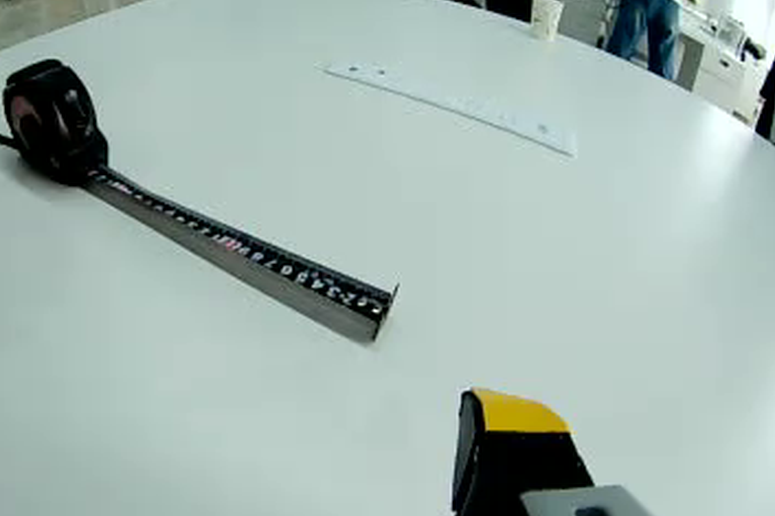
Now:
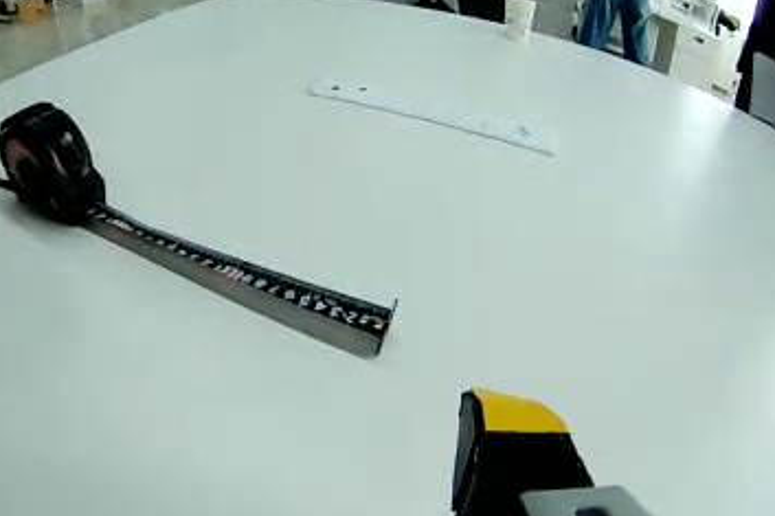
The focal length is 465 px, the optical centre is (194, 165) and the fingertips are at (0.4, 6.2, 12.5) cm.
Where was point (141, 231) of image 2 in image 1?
[141, 195]
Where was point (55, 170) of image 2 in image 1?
[59, 128]
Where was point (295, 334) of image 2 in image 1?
[292, 314]
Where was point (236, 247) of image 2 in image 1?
[237, 218]
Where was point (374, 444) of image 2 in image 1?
[364, 435]
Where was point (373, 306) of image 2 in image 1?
[373, 289]
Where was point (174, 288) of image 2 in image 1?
[173, 257]
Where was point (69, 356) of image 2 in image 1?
[57, 319]
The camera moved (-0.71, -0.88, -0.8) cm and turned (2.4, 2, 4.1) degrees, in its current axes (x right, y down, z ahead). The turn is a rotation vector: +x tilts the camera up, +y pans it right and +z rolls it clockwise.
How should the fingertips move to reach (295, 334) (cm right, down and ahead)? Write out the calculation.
Match in image 1: (292, 314)
Lens distortion: too large to triangulate
Depth ≈ 23.4 cm
Right of the camera ≈ 5.4 cm
Down from the camera ≈ 9.1 cm
Offset = (right, down, depth) - fingertips = (5.4, 9.1, 23.4) - (0.4, 6.2, 12.5) = (5.0, 2.9, 10.9) cm
Between the fingers? no
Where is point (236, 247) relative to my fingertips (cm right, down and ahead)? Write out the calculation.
Match in image 1: (237, 218)
Lens distortion: small
Corrected for the turn = (237, 218) rotated by (-2.4, -2, -4.1) degrees = (225, 235)
Disparity in y = 235 - 247 = -12 px
Pixels from centre = 235 - 165 = 70 px
Depth = (focal length · move down - pixels from centre · move ahead) / disparity = (465 · (-0.88) - 70 · (-0.8)) / (-12) = (-409.2 - (-56)) / (-12) = -353.2 / (-12) = 29.4 cm
Right of the camera = (x - centre x) · depth / focal length = (236 - 194) · 29.4 / 465 = 2.7 cm
Down from the camera = (y - centre y) · depth / focal length = (247 - 165) · 29.4 / 465 = 5.2 cm
Offset = (right, down, depth) - fingertips = (2.7, 5.2, 29.4) - (0.4, 6.2, 12.5) = (2.3, -1.0, 16.9) cm
Between the fingers? no
